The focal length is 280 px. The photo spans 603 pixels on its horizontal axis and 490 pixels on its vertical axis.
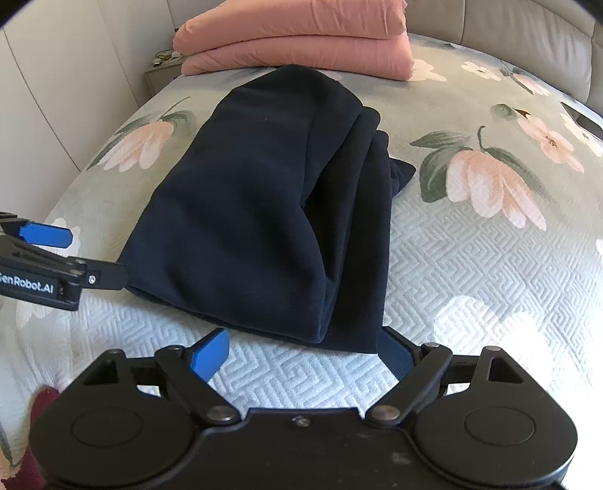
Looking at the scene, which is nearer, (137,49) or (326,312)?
(326,312)

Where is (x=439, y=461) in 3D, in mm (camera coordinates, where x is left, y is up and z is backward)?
(-25, -37, -39)

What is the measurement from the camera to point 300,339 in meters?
0.179

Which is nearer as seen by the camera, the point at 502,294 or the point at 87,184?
the point at 502,294

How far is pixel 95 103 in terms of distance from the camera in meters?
0.886

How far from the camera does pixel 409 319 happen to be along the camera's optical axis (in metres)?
0.190

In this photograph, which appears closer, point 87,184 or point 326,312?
point 326,312

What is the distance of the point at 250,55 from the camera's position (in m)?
0.440

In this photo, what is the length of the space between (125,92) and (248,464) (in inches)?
63.61

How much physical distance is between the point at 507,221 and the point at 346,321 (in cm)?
20.3

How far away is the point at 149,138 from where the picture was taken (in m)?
0.333

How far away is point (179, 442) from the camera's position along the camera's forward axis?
4.3cm

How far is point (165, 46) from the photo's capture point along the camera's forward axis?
0.969m

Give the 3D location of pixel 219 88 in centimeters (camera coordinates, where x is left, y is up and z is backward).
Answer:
(15.0, 30.5, -41.0)

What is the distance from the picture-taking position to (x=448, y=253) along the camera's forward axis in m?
0.216

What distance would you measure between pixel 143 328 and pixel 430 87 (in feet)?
1.776

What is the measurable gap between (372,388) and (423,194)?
7.28 inches

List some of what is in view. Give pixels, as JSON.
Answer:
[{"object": "grey headboard", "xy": [508, 34]}, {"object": "navy garment", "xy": [263, 210]}]
